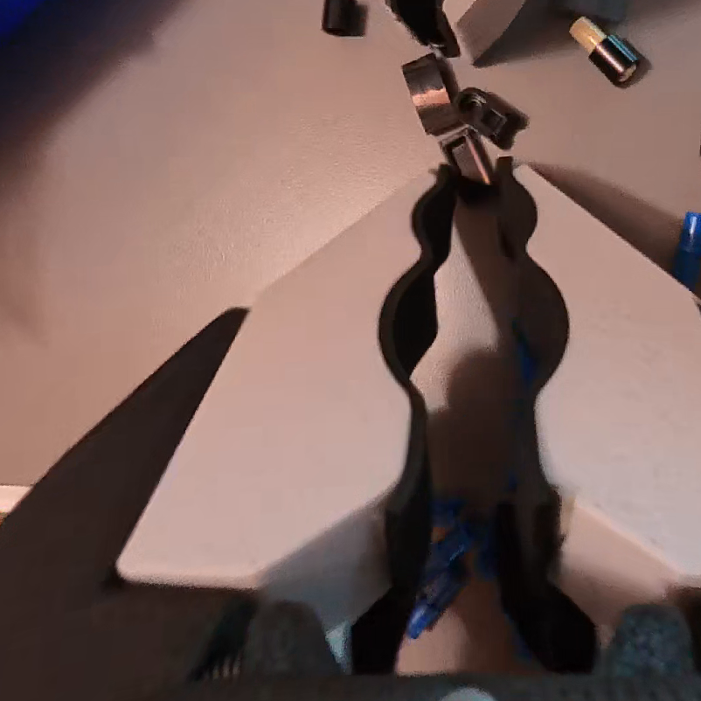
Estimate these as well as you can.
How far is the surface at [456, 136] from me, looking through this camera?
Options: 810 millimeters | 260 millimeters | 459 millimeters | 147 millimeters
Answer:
147 millimeters
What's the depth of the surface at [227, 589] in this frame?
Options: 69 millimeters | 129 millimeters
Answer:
69 millimeters
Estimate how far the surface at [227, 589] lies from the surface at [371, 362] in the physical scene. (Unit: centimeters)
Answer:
3.0 centimeters.
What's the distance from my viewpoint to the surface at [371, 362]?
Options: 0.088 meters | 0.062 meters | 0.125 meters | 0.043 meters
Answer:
0.088 meters
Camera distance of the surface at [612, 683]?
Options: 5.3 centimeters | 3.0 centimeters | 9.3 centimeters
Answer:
5.3 centimeters
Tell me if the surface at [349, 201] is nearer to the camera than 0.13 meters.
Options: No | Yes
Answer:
No
